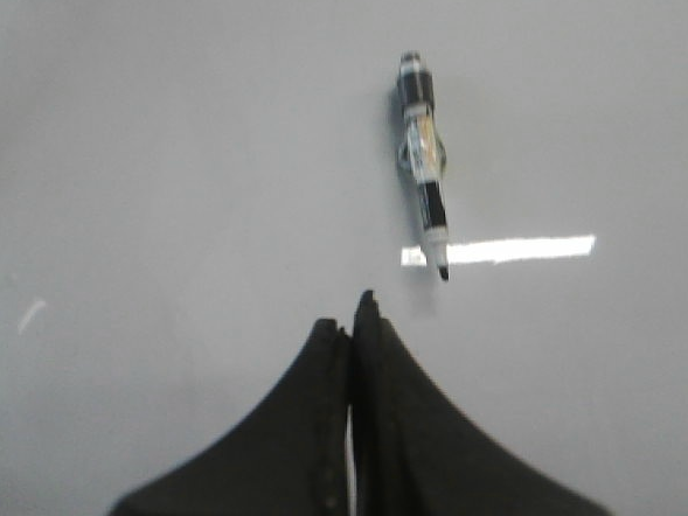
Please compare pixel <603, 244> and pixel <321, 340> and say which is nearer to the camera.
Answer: pixel <321, 340>
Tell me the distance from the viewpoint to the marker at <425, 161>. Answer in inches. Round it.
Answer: 14
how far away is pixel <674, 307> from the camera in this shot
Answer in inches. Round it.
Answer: 14
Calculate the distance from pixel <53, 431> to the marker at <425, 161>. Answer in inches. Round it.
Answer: 11
